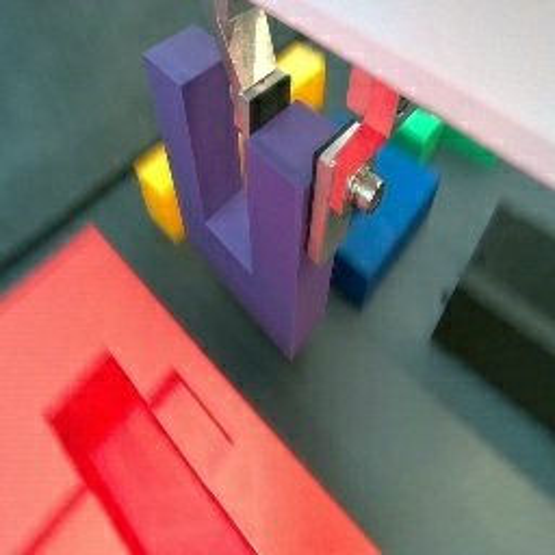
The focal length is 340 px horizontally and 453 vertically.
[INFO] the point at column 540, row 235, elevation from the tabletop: 34 mm
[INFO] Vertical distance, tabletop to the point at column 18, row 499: 54 mm
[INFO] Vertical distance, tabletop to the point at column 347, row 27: 171 mm
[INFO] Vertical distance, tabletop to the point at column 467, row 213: 0 mm
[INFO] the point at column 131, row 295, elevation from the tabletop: 55 mm
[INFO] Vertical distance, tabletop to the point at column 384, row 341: 0 mm
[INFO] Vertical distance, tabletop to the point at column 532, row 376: 26 mm
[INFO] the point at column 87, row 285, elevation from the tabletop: 55 mm
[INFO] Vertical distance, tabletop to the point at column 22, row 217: 19 mm
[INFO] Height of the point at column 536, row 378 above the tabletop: 27 mm
